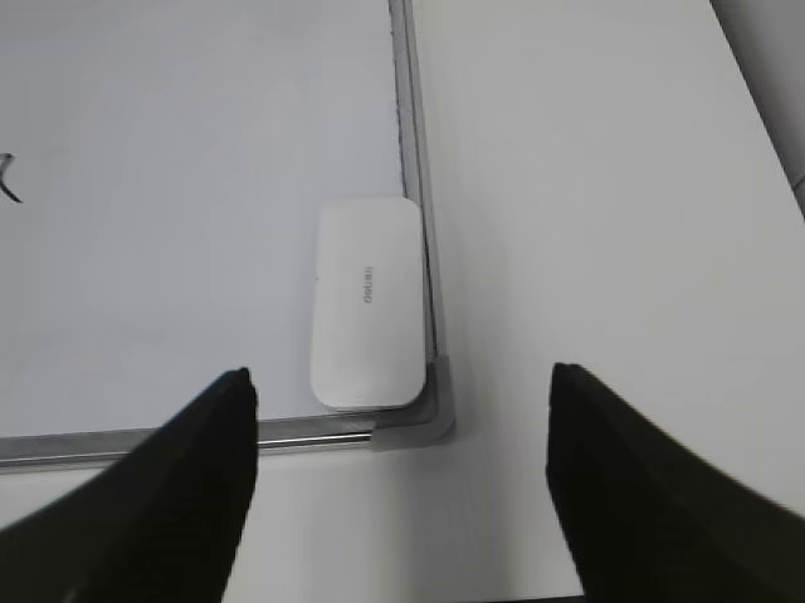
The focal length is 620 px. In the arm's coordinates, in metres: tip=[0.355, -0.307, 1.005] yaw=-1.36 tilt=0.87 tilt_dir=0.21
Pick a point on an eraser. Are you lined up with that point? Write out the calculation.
Eraser: at (367, 303)
Spot straight below the gripper: (392, 512)
Offset right in the image ≈ -0.013 m
Offset up in the image ≈ 0.105 m
Image right, in the arm's axes = (cos(yaw), sin(yaw)) = (cos(-1.36), sin(-1.36)) = (0.209, -0.978)
Image up, in the arm's axes = (-sin(yaw), cos(yaw)) = (0.978, 0.209)
Move = offset right · image right + offset up · image up = -0.013 · (0.209, -0.978) + 0.105 · (0.978, 0.209) = (0.100, 0.035) m
Goal = tip + move = (0.355, -0.307) + (0.100, 0.035) = (0.455, -0.272) m
Length of the move = √(0.100² + 0.035²) = 0.106 m
Lined up (within 0.02 m)? 0.106 ≥ 0.02, so no
